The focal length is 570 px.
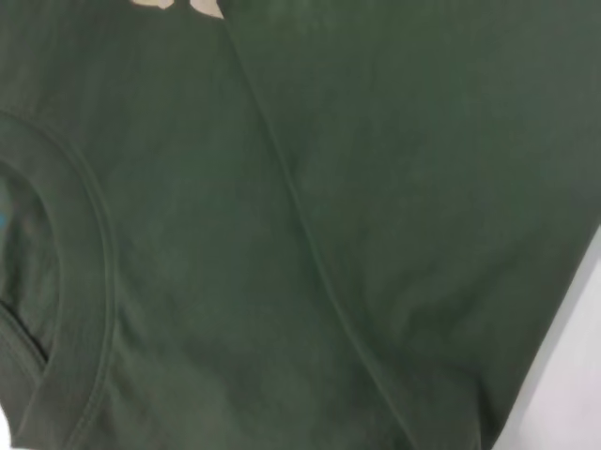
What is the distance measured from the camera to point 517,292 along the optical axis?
0.203 m

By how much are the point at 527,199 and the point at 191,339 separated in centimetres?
14.0

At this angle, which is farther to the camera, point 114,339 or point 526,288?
point 114,339

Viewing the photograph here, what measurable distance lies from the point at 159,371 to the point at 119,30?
0.492 ft

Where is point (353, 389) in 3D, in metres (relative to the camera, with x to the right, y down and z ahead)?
(0.018, 0.061, 0.214)

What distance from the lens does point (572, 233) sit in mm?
202

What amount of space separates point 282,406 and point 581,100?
0.158 m

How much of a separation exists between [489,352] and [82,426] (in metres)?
0.166

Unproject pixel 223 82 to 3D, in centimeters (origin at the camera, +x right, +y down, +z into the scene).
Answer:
(-3.5, -6.1, 24.0)

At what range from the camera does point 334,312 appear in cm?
21.6

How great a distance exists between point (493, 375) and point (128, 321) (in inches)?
5.72

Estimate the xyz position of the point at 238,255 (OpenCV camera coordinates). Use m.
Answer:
(-0.027, 0.012, 0.229)

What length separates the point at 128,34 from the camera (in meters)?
0.253

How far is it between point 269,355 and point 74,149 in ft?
0.416

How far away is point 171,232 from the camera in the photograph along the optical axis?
0.780ft

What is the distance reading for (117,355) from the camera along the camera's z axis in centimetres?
23.7

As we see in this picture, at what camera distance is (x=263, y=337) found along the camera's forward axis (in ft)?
0.729

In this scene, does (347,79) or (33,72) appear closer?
(347,79)

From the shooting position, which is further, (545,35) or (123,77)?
(123,77)

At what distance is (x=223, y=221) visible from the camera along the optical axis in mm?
233

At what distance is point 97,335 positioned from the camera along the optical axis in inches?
9.45
